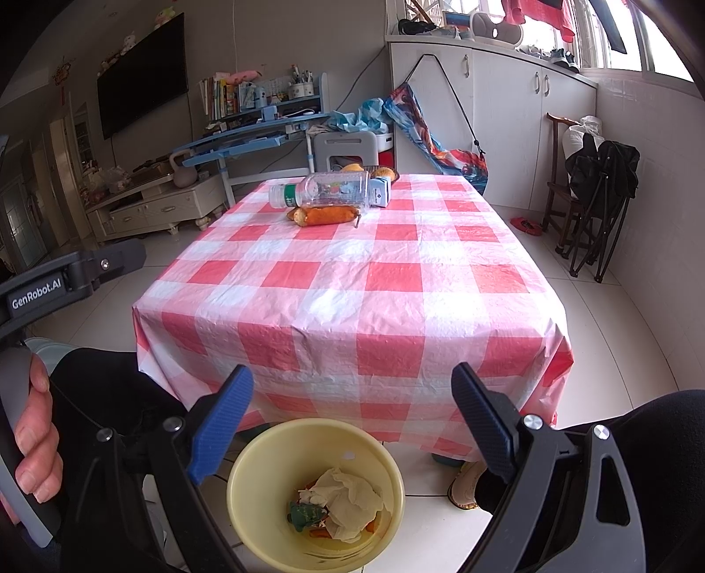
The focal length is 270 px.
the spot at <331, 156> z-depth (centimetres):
127
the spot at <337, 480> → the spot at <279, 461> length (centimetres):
14
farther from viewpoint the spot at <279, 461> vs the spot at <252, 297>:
spot at <279, 461>
